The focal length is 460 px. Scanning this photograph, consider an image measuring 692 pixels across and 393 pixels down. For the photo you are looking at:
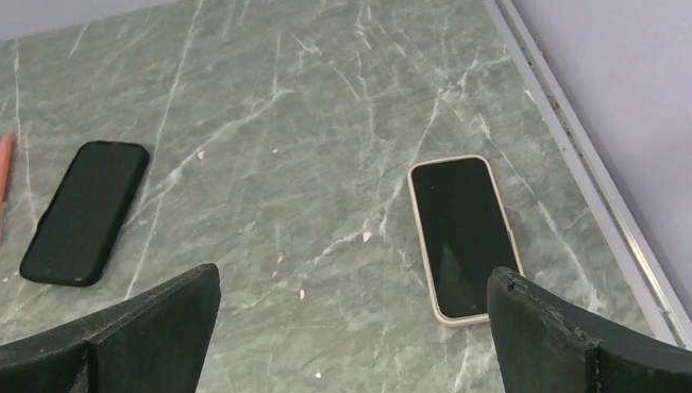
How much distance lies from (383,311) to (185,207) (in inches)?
8.52

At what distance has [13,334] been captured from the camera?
408 mm

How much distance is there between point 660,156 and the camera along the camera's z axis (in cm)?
37.1

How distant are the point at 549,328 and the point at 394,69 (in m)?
0.44

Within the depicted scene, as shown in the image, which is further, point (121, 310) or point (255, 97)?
point (255, 97)

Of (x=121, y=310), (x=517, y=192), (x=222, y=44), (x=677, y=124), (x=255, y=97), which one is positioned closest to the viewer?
(x=121, y=310)

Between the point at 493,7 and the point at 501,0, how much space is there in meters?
0.02

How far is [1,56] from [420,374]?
0.63m

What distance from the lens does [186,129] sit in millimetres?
500

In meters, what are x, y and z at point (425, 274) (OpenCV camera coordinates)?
(0.066, 0.064, 0.376)

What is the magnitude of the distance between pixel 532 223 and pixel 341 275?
17.2 centimetres

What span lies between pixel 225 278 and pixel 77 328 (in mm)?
320

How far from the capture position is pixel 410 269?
38.7 centimetres

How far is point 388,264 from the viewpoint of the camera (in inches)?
15.44

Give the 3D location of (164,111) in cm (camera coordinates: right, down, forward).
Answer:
(-19.7, -9.2, 51.7)

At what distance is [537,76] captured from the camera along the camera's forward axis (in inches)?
18.71

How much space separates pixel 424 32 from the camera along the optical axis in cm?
52.6

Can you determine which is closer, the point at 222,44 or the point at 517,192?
the point at 517,192

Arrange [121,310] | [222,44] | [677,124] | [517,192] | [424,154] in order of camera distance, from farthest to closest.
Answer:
1. [222,44]
2. [424,154]
3. [517,192]
4. [677,124]
5. [121,310]

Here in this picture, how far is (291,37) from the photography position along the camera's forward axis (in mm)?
549

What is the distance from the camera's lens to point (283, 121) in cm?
48.7

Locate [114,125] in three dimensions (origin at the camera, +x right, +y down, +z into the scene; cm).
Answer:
(-25.1, -7.7, 51.6)

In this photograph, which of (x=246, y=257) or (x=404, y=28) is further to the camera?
(x=404, y=28)
